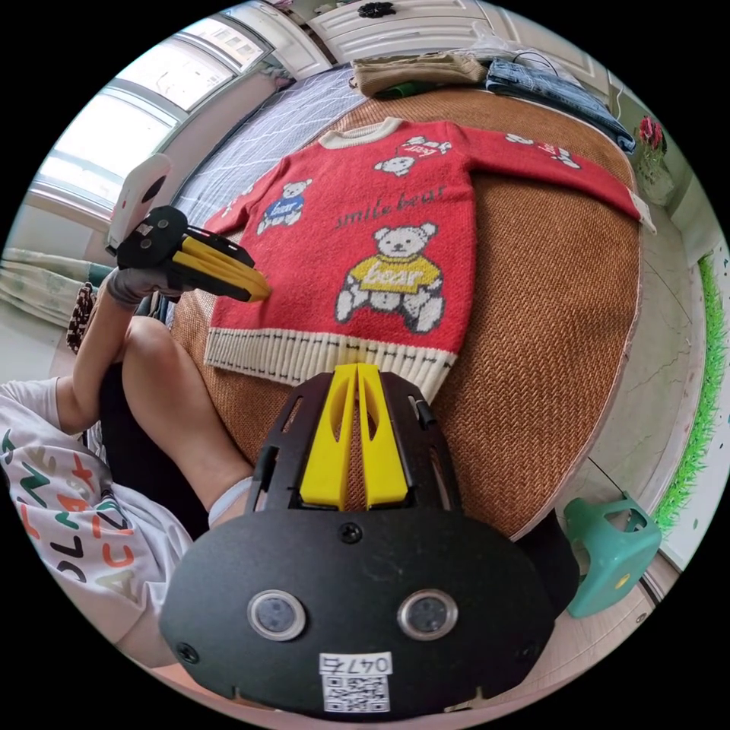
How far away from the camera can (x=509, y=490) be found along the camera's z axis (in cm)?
12.0

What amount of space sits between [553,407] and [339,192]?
1.051 ft

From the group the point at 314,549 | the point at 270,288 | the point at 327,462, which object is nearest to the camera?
the point at 314,549

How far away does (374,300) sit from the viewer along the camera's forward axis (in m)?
0.17

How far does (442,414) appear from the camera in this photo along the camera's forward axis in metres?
0.15

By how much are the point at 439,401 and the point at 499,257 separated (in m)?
0.13

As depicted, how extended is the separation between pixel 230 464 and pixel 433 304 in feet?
0.85

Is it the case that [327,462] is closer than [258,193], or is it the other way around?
[327,462]

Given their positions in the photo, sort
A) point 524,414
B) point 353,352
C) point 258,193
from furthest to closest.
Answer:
point 258,193, point 353,352, point 524,414

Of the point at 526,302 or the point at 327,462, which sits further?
the point at 526,302

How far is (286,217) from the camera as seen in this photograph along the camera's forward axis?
0.798 feet

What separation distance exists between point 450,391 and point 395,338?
57 mm

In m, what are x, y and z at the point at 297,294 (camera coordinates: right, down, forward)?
(-0.073, -0.080, 0.205)

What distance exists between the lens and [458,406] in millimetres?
143

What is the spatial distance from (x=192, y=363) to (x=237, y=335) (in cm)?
15.0

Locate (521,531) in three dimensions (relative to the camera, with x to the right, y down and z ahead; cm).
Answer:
(11.7, 12.1, 11.0)

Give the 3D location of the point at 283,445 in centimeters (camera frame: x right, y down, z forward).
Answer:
(-3.1, 2.7, 7.3)

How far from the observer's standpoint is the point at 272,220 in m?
0.25

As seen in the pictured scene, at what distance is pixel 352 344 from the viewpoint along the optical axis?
0.17 m

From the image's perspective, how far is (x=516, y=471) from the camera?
0.12 meters

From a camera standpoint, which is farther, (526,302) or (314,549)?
(526,302)

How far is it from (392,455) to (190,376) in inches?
13.70

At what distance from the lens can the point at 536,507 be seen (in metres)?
0.11
